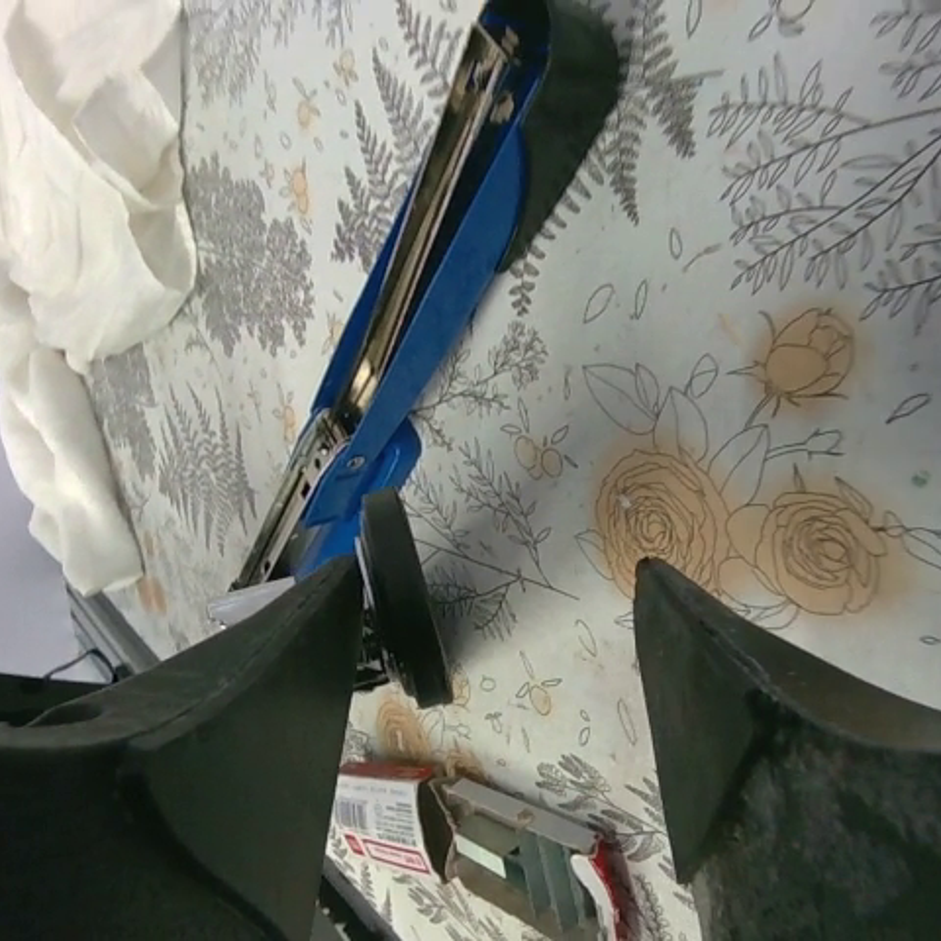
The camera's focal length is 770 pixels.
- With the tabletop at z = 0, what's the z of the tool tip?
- I'd estimate 0.054 metres.
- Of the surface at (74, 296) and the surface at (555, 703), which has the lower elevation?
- The surface at (555, 703) is lower.
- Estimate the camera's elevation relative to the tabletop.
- It's 0.144 metres up.
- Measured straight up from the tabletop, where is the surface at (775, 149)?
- It's 0.000 metres up.
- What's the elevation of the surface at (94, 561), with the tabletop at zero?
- Its height is 0.030 metres.
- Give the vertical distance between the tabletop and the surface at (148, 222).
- It's 0.018 metres up.
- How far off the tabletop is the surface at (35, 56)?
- It's 0.042 metres up.
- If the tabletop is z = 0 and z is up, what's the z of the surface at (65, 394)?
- Its height is 0.017 metres.
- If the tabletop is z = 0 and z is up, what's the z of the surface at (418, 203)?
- Its height is 0.028 metres.
